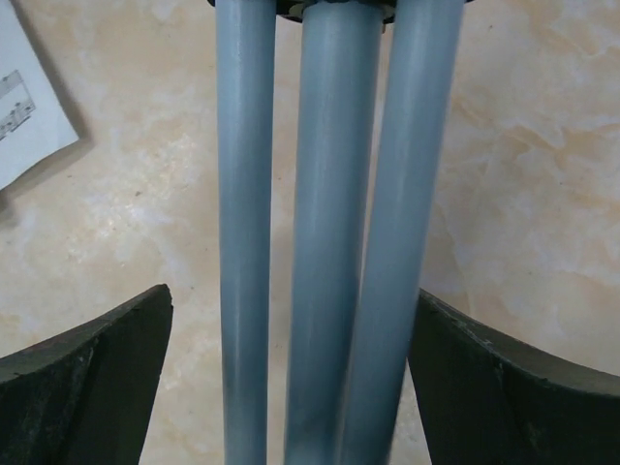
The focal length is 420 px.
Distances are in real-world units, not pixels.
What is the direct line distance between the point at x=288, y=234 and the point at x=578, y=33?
That's roughly 7in.
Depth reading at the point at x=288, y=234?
I'd estimate 8in.
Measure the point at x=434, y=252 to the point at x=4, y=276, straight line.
Approximately 9in.
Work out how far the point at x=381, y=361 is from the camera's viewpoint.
I'd estimate 4in.
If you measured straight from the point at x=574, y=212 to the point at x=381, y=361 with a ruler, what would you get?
They're about 6in apart.
